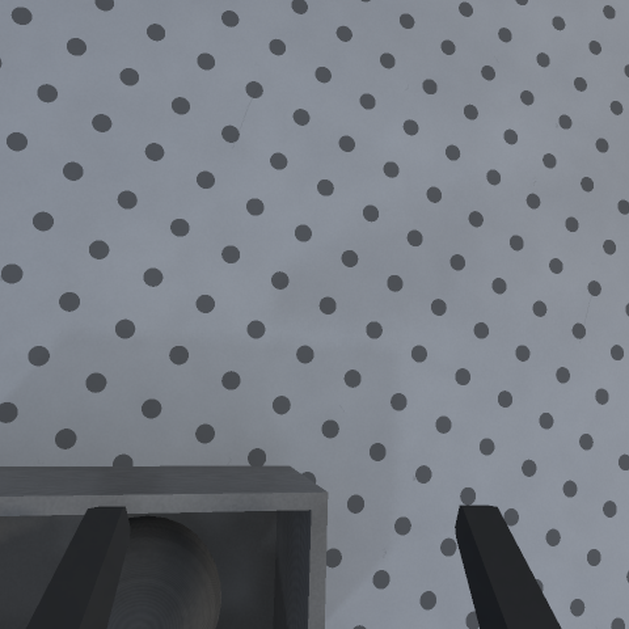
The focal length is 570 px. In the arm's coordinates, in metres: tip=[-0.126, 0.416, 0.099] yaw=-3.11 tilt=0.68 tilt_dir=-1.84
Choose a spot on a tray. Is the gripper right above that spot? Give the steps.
Tray: at (28, 551)
Where the gripper would land if lowered straight down: (244, 465)
Error right in the image ~ -0.064 m
Error up in the image ~ -0.021 m
Image right, in the arm's axes = (cos(yaw), sin(yaw)) = (cos(-3.11), sin(-3.11)) = (-1.000, -0.032)
Image up, in the arm's axes = (-sin(yaw), cos(yaw)) = (0.032, -1.000)
Move = error right * image right + error up * image up = -0.064 * (-1.000, -0.032) + (-0.021) * (0.032, -1.000) = (0.063, 0.023) m
New position = tip + move = (-0.126, 0.416) + (0.063, 0.023) = (-0.063, 0.439) m
Length of the move = sqrt(0.063**2 + 0.023**2) = 0.067 m
Lined up (within 0.02 m)? 0.067 >= 0.02, so no
